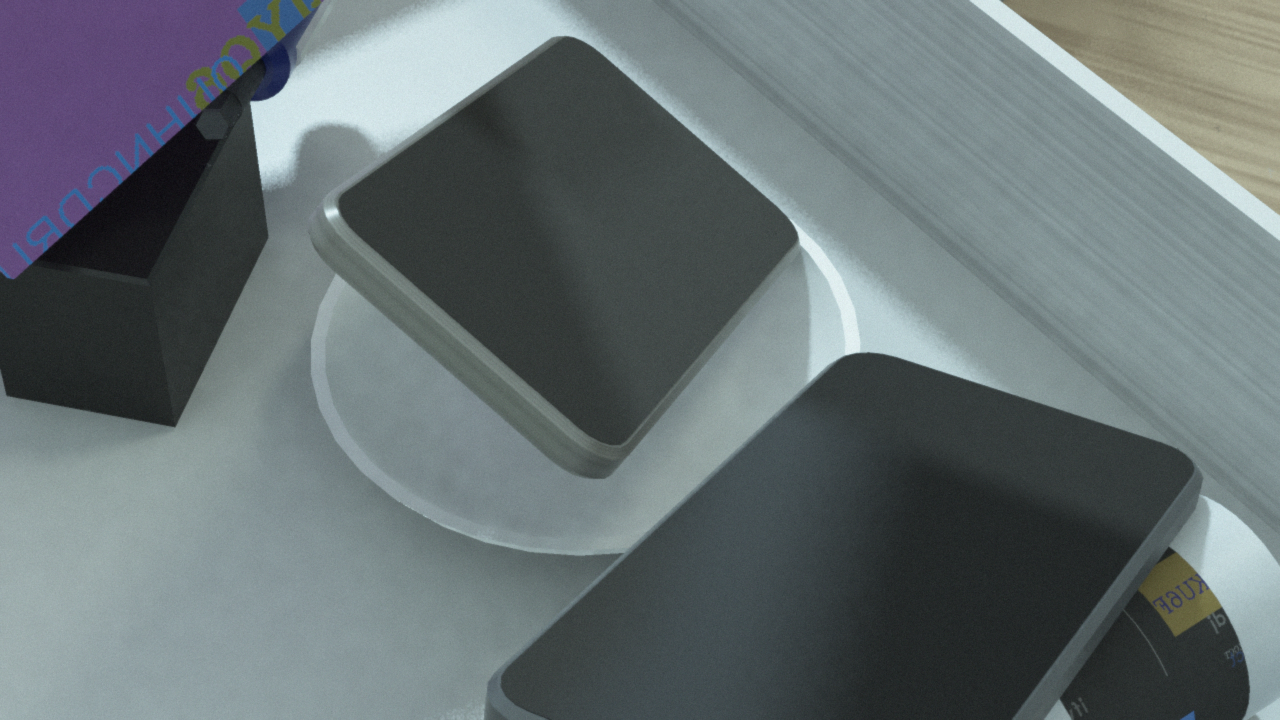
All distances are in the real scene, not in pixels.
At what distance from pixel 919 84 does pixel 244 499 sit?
0.170 metres

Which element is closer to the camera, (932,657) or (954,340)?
(932,657)

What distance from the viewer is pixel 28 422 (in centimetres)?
63.6

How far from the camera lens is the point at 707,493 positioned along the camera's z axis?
52.5 centimetres

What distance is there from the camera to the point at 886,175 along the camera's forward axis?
2.221ft

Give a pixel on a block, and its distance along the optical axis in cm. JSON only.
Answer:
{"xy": [140, 283], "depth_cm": 60.3}

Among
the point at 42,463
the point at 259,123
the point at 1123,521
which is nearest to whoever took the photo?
the point at 1123,521

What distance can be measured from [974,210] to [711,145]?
0.239ft

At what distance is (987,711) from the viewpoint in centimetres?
47.3

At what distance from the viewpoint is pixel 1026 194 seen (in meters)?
0.633

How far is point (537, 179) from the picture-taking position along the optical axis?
57.3 centimetres

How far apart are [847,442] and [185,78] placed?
0.155 meters

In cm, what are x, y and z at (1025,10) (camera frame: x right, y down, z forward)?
(9.4, -8.6, 73.3)

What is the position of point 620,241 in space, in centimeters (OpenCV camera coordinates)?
(-0.4, -2.3, 57.6)

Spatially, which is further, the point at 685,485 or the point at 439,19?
the point at 439,19

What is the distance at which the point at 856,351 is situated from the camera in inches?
24.20

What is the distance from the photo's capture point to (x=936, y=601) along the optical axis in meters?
0.502

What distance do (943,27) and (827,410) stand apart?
0.111 m
